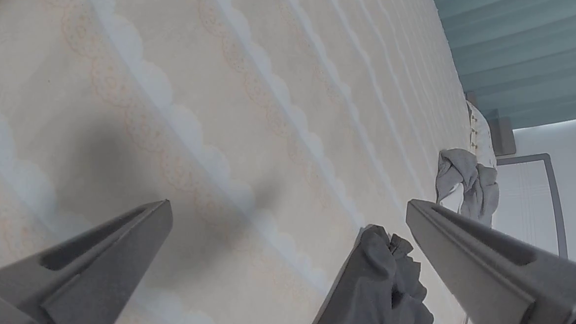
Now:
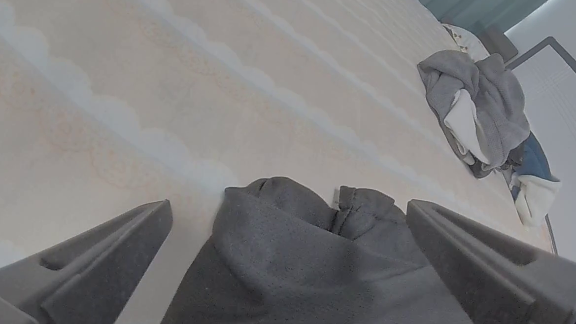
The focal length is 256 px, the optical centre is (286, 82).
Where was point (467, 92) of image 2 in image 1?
[462, 187]
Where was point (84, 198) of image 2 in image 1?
[329, 229]
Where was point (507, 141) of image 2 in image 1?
hidden
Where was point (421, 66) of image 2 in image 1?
[442, 154]
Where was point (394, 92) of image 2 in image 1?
[423, 175]
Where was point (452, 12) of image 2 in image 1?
[478, 91]
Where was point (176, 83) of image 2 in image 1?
[358, 170]
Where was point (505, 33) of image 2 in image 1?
[513, 130]
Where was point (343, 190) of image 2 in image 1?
[394, 235]
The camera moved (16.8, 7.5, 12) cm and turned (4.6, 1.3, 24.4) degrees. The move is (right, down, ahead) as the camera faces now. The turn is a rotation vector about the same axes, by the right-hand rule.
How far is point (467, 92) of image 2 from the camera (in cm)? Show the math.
In image 1: (462, 187)
Lens distortion: too large to triangulate
Depth by eye ≈ 36.8 cm
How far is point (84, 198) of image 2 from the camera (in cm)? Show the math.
In image 1: (329, 229)
Lens distortion: too large to triangulate
Depth by eye ≈ 8.0 cm
